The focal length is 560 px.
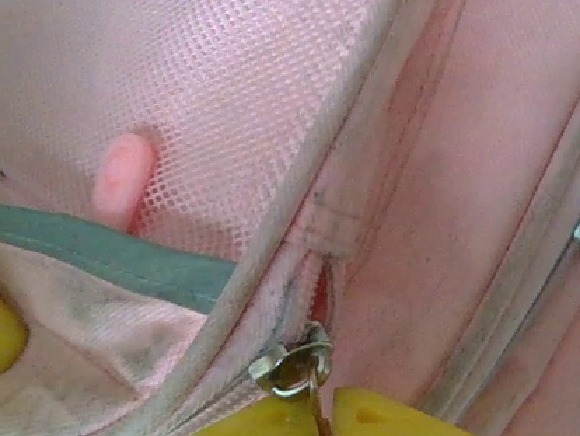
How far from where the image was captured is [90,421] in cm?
10.4

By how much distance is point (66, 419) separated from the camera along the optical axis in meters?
0.105

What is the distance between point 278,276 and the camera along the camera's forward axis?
0.298 feet

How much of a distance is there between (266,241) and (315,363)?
0.021 meters

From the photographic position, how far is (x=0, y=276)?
13.1cm

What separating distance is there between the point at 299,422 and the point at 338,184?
1.54 inches

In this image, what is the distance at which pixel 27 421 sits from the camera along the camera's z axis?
0.351 ft

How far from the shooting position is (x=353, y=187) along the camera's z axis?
9.6 cm

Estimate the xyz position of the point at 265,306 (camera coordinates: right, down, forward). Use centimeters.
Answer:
(-0.4, 1.4, 9.0)

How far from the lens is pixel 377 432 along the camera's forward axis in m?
0.073

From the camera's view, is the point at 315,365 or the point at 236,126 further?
the point at 236,126

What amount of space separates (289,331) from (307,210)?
0.065 feet

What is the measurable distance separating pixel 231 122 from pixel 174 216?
22mm

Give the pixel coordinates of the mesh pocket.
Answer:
[149, 39]

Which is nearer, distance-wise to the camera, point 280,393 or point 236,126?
point 280,393

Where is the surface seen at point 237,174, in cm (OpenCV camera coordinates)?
(-1.0, -0.8, 10.8)

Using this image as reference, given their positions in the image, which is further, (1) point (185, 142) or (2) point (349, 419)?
(1) point (185, 142)

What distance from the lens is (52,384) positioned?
11.3cm
